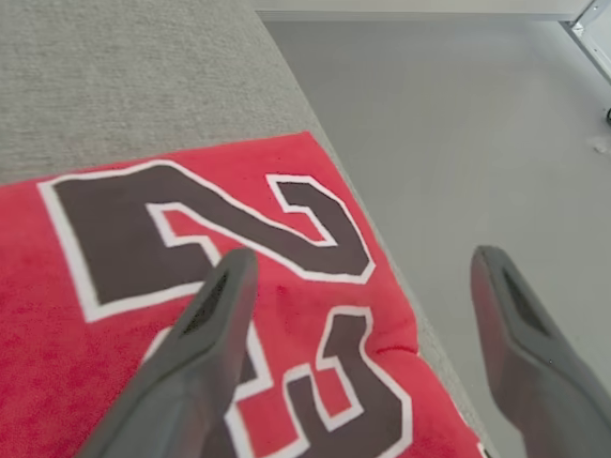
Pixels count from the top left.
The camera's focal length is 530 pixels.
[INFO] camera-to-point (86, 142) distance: 20.8 cm
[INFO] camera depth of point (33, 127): 21.0 cm
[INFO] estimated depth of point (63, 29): 22.6 cm
